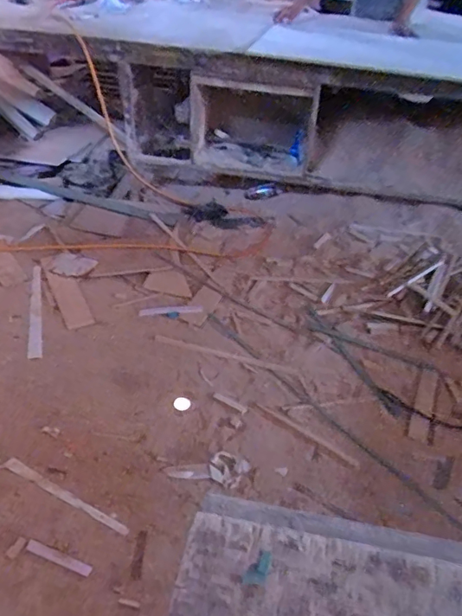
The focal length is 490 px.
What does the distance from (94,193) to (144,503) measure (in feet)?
5.049

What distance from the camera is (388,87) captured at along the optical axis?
180.9 cm

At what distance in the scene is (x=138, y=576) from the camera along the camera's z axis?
3.902 feet

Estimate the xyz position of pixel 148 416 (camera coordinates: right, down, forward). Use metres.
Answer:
(-0.263, 0.345, 1.557)

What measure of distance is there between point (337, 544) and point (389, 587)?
0.054 m

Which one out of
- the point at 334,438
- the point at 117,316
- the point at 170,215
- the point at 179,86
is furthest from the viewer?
the point at 170,215

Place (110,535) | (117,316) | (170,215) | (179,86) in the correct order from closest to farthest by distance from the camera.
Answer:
(110,535) < (117,316) < (179,86) < (170,215)

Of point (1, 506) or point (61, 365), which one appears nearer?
point (1, 506)

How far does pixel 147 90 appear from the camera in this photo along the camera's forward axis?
2064mm

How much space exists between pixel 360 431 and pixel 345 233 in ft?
2.913

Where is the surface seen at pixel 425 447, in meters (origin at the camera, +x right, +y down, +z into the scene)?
(0.576, 0.414, 1.453)

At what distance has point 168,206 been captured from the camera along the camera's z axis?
2.329 meters

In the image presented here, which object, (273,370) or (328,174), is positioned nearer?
(273,370)

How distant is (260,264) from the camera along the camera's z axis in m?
2.053

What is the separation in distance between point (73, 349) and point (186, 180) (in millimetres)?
1044

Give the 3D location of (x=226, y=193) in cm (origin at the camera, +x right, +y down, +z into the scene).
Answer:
(-2.3, -55.6, 237.5)

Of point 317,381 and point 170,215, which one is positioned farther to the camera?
point 170,215

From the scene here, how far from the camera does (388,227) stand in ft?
6.878

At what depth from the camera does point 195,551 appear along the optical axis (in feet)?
1.464

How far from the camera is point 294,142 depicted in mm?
2103

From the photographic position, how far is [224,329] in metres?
1.808

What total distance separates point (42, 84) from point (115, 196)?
65.8 cm

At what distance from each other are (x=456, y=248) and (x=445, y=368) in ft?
1.934
